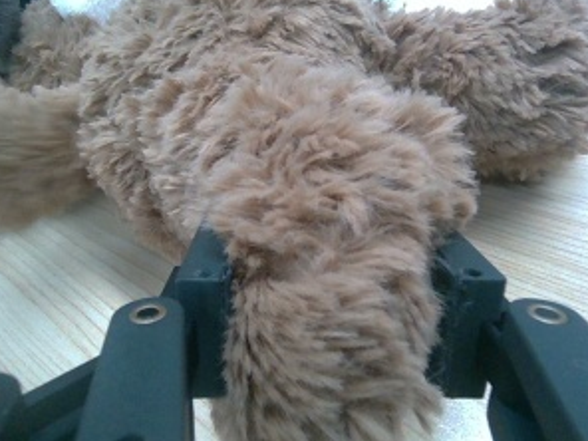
For this image, determine the depth of the teddy bear @ (281, 118). [inches] Estimated at 3.5 inches.
Give the depth of pixel (428, 412) relative to the camera. [inches] It's about 2.9 inches away.
Pixel (489, 257) — depth? [inches] 6.9 inches from the camera.
Give me the depth of pixel (449, 26). [inches] Somewhere near 6.9 inches.
Tell me the distance from the camera to pixel (430, 18). [inches] Maybe 7.1 inches.
depth of pixel (130, 259)
[inches] Looks like 9.0 inches.
depth check: pixel (539, 114) beyond pixel (511, 390)? Yes.
